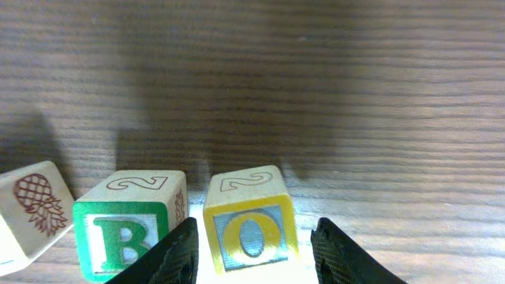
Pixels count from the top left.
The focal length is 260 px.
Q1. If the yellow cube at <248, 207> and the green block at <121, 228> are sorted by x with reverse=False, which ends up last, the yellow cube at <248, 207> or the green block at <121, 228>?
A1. the yellow cube

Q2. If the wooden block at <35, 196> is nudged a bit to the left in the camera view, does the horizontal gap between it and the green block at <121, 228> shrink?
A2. no

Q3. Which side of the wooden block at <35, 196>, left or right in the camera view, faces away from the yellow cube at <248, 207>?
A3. left

